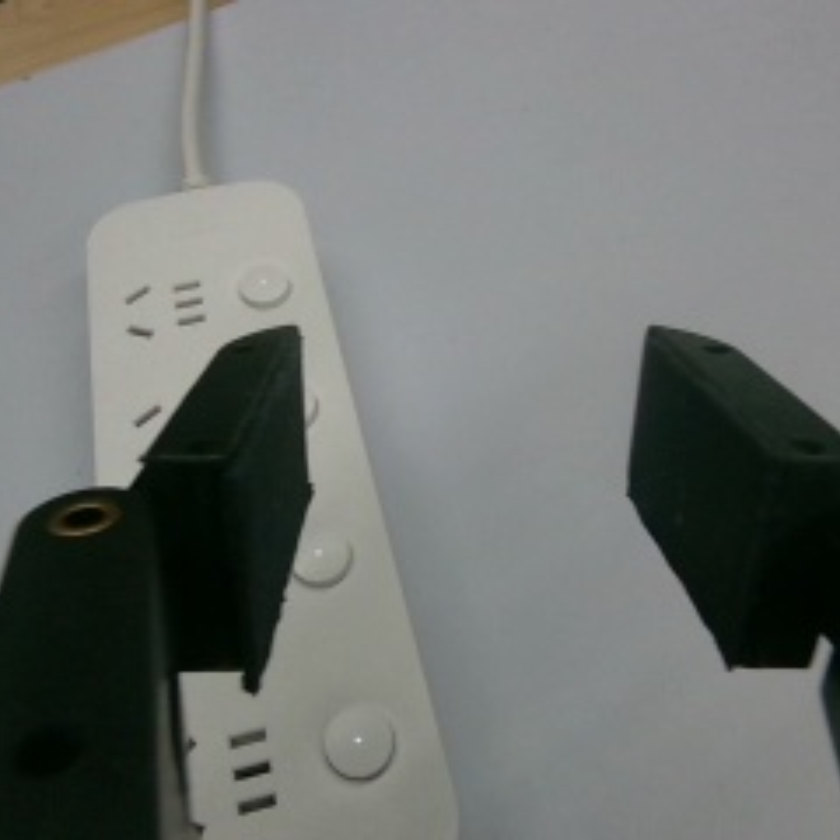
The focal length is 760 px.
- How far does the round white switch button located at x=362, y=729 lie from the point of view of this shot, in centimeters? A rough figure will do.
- 16 cm
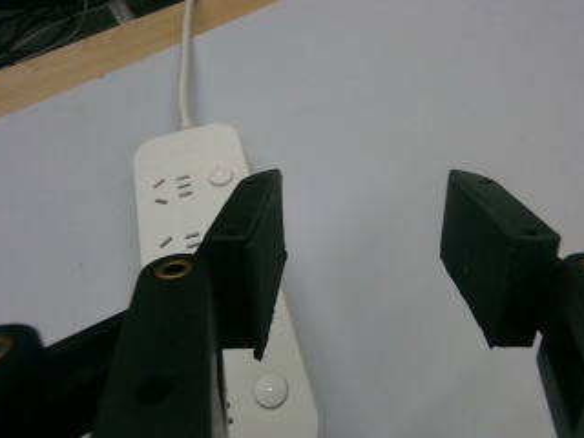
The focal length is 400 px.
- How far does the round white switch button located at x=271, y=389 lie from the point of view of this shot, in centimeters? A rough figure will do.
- 17 cm
